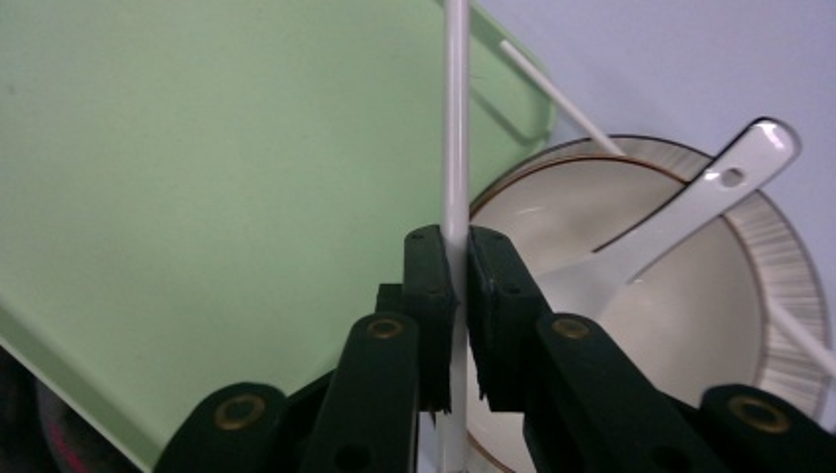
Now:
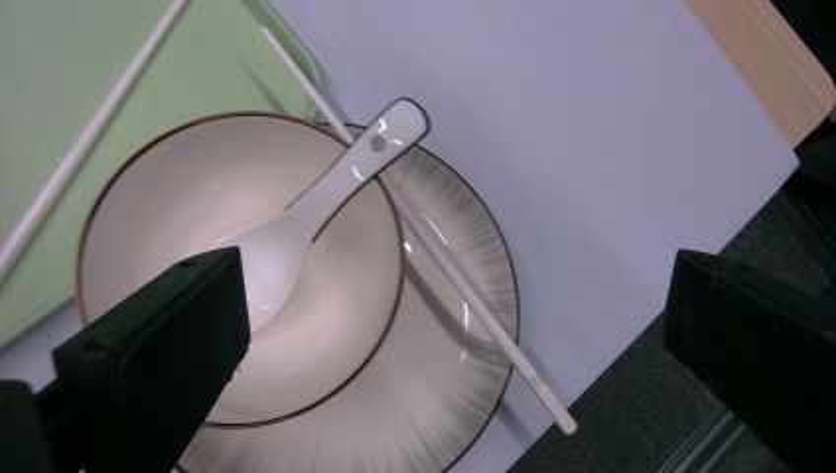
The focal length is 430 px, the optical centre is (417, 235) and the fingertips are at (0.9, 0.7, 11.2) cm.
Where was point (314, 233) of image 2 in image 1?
[631, 275]
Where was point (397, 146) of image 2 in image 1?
[758, 177]
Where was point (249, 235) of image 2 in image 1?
[545, 281]
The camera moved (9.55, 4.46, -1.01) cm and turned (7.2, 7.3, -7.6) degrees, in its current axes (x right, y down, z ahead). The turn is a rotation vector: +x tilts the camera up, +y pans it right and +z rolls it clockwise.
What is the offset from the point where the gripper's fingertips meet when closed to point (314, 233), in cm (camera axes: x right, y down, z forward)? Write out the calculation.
In image 1: (631, 275)
Lens distortion: small
Without the rotation = (631, 275) rotated by (-7.2, -7.3, 7.6) degrees = (560, 351)
Shift in x = 560 - 314 = 246 px
Pixels from centre = 560 - 417 = 143 px
Depth = (focal length * move right - pixels from centre * move ahead) / shift = (430 * 9.55 - 143 * (-1.01)) / 246 = (4106.5 - (-144.43)) / 246 = 4250.93 / 246 = 17.3 cm
Right of the camera = (x - centre x) * depth / focal length = (314 - 417) * 17.3 / 430 = -4.1 cm
Down from the camera = (y - centre y) * depth / focal length = (233 - 235) * 17.3 / 430 = -0.1 cm
From the fingertips = (right, down, depth) - fingertips = (-4.1, -0.1, 17.3) - (0.9, 0.7, 11.2) = (-5.0, -0.8, 6.1) cm
Between the fingers? no
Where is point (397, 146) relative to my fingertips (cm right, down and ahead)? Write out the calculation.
In image 1: (758, 177)
Lens distortion: small
Without the rotation = (758, 177) rotated by (-7.2, -7.3, 7.6) degrees = (677, 272)
Shift in x = 677 - 397 = 280 px
Pixels from centre = 677 - 417 = 260 px
Depth = (focal length * move right - pixels from centre * move ahead) / shift = (430 * 9.55 - 260 * (-1.01)) / 280 = (4106.5 - (-262.6)) / 280 = 4369.1 / 280 = 15.6 cm
Right of the camera = (x - centre x) * depth / focal length = (397 - 417) * 15.6 / 430 = -0.7 cm
Down from the camera = (y - centre y) * depth / focal length = (146 - 235) * 15.6 / 430 = -3.2 cm
From the fingertips = (right, down, depth) - fingertips = (-0.7, -3.2, 15.6) - (0.9, 0.7, 11.2) = (-1.6, -3.9, 4.4) cm
Between the fingers? no
